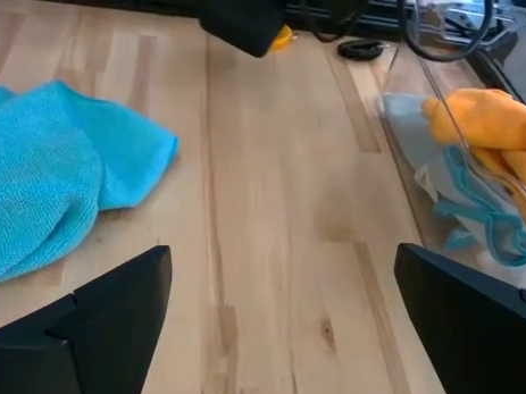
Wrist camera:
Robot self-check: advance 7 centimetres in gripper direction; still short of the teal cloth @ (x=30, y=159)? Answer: yes
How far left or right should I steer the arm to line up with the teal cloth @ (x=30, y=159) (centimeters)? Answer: left 15.5 centimetres
